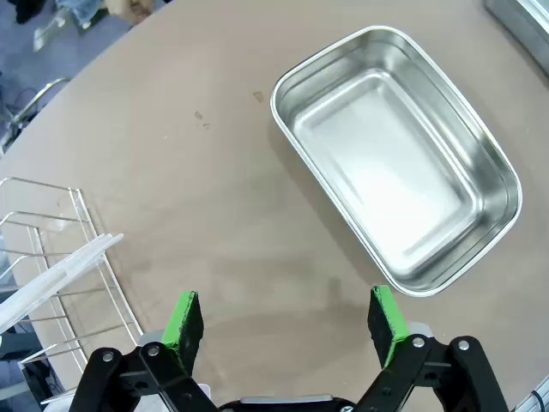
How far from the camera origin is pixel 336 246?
245mm

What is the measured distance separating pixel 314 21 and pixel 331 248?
222 mm

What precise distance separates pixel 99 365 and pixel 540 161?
363 mm

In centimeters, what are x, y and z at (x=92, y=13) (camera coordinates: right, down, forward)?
(-114.1, -122.3, 143.9)

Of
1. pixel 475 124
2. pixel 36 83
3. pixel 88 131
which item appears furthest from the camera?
pixel 36 83

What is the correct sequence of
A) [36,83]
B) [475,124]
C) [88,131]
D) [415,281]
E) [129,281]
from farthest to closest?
[36,83]
[88,131]
[129,281]
[415,281]
[475,124]

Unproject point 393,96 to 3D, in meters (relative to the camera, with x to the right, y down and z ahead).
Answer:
(0.107, -0.099, 0.252)

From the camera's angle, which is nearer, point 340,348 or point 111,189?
point 340,348

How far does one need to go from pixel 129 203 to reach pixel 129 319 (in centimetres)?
11.2

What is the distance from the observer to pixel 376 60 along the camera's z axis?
246 millimetres

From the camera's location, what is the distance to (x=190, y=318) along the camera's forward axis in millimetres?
119

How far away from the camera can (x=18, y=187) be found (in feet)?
1.022

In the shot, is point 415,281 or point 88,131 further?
point 88,131

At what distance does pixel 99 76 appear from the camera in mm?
307

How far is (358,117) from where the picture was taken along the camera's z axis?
25.4 cm

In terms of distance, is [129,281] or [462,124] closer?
[462,124]

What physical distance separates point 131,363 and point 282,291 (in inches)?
6.61

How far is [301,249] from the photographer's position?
24.9 centimetres

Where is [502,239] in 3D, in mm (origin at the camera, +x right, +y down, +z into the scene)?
(203, 28, 223)

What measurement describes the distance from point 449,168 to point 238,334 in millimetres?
229

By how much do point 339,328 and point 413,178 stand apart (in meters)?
0.138

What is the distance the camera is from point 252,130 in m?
0.267

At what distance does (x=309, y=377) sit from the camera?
9.25 inches
